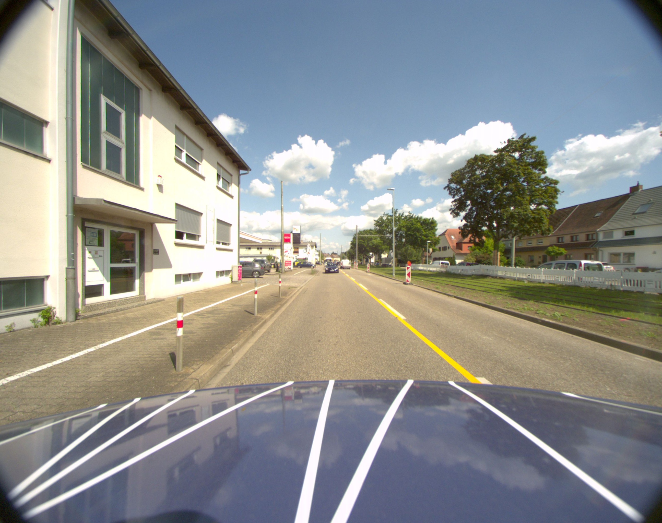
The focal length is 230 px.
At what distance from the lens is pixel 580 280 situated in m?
14.4

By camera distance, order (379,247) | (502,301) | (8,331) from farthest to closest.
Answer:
(379,247), (502,301), (8,331)

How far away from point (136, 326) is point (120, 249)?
377 centimetres

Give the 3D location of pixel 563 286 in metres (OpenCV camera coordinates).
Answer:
(14.43, 1.42, 14.52)

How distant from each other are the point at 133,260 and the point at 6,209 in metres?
3.06

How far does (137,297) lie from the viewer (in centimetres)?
730

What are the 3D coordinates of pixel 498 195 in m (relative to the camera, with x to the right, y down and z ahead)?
(14.59, -5.97, 20.35)

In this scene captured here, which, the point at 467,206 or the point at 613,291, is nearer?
the point at 613,291

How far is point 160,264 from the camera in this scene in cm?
811

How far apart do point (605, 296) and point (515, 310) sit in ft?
25.5

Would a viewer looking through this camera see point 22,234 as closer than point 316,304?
Yes

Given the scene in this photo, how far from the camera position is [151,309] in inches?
282

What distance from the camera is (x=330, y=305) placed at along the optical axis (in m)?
8.61

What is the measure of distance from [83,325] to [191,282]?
4934 millimetres

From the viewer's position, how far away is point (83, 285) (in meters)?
5.74

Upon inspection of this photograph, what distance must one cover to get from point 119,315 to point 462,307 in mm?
10811

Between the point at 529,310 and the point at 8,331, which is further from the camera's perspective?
the point at 529,310

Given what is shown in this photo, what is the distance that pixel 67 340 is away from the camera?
4416mm

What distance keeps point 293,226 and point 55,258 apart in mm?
34398

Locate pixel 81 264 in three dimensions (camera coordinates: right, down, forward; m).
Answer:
(-6.11, 0.01, 5.68)

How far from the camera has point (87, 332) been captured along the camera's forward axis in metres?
4.91

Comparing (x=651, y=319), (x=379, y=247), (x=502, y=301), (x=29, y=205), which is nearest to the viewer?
(x=29, y=205)

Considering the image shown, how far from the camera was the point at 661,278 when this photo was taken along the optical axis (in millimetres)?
10433
